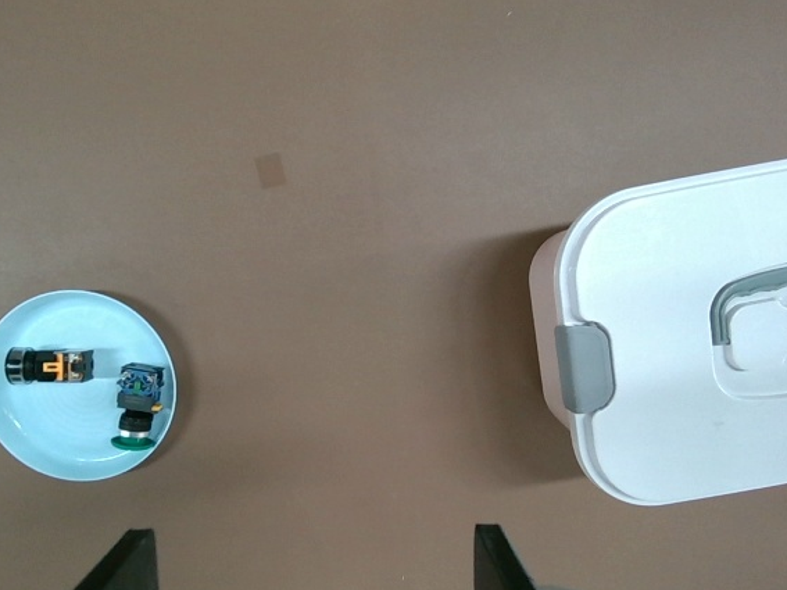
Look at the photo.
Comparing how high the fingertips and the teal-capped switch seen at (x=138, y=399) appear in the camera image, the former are lower.
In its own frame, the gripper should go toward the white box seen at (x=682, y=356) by 25cm right and 3cm up.
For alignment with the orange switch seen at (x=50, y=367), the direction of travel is left.
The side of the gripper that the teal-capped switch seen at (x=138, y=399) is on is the left.
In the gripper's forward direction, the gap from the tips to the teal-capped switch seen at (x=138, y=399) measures 33cm.
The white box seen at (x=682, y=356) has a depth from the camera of 38cm.
